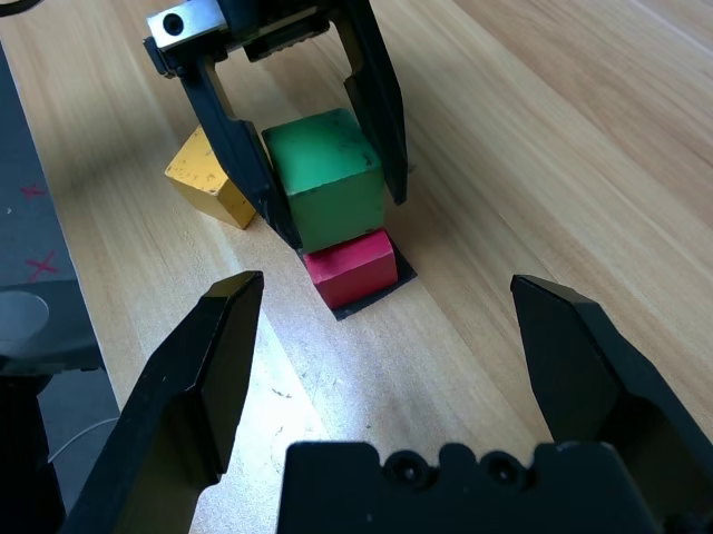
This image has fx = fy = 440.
Operator: Please compare the green block at (323, 174) and the surface at (478, 379) and say which is nearer to the camera.
Robot: the green block at (323, 174)
Operator: How much distance separates the camera from the red block at (353, 265)?
Robot: approximately 203 millimetres
Operator: What's the distance to the surface at (403, 91) from the camera position?
Robot: approximately 291 millimetres
Operator: Report the depth value at the surface at (517, 344).
Robot: approximately 215 millimetres
Operator: I want to know how far the surface at (365, 132) is from the camera.
Robot: approximately 189 millimetres
Operator: Estimate how far from the lens the surface at (645, 444) is.
Robot: approximately 78 millimetres
Operator: Tell me how far into the scene the surface at (22, 319) sits, measured from the camera.
Robot: approximately 395 millimetres
Operator: I need the actual distance from the red block at (353, 265) to the green block at (323, 174), not the on-screen one.
Robot: approximately 47 millimetres
